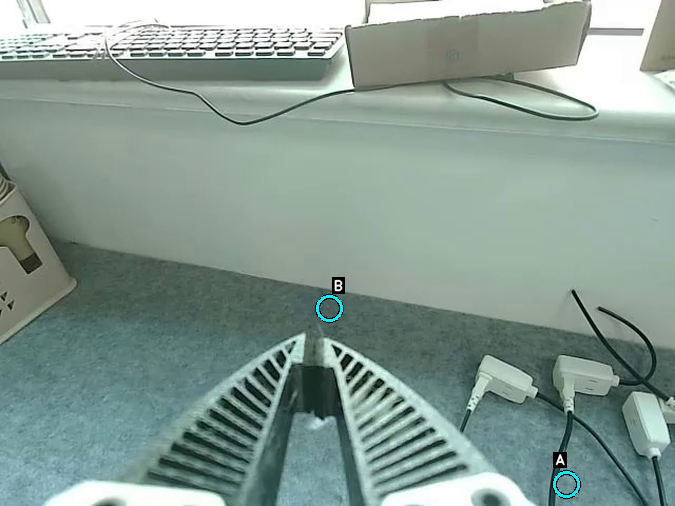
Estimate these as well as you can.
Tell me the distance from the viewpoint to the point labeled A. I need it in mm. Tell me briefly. Approximately 398 mm.
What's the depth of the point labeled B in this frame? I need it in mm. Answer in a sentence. That's 578 mm.
